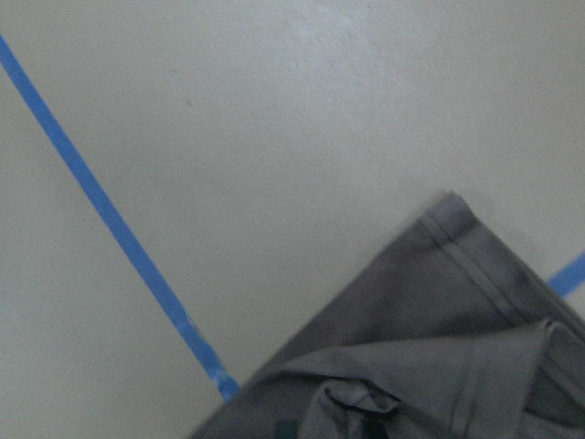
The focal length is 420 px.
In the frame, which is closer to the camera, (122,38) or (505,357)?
(505,357)

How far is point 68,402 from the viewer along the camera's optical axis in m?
0.228

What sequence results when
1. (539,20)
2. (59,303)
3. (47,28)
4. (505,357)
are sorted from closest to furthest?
(505,357), (539,20), (59,303), (47,28)

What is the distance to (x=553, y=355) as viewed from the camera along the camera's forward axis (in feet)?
0.598

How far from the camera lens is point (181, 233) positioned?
0.747 feet

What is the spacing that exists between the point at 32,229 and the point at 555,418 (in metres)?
0.284

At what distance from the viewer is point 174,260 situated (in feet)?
0.744

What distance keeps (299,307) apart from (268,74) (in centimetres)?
12.4

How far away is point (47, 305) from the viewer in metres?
0.239

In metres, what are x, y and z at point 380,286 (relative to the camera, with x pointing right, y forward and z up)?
(0.042, 0.202, -0.033)

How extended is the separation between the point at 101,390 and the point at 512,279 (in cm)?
21.4

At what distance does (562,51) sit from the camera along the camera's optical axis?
20.0 cm

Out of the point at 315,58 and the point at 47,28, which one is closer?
the point at 315,58

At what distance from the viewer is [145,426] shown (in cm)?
21.9

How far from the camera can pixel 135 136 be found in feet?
0.786

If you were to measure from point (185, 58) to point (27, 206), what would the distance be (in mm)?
127

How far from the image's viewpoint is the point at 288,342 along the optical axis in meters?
0.209

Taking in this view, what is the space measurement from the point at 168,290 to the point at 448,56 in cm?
18.7

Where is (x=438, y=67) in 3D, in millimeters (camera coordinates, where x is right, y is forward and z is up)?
(72, 210, 75)

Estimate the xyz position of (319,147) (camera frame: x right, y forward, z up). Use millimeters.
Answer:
(13, 217, 36)

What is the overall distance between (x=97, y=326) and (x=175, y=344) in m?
0.047

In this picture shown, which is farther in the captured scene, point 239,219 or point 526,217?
point 239,219

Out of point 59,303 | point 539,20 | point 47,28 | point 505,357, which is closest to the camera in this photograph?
point 505,357
